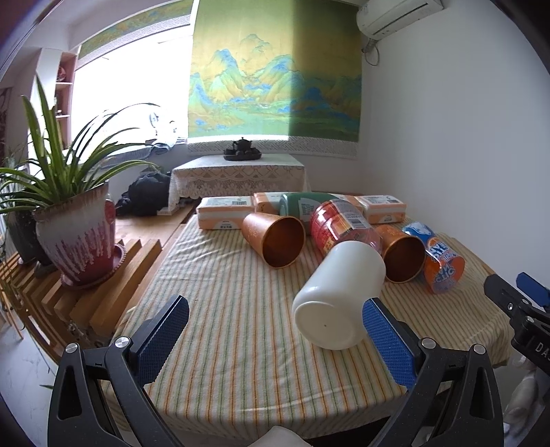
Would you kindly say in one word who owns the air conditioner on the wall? Unknown
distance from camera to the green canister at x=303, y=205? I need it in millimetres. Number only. 348
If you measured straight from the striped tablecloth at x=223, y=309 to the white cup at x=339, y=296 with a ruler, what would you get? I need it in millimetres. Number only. 135
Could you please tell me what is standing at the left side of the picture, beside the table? A potted plant
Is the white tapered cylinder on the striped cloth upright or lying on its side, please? Lying on its side
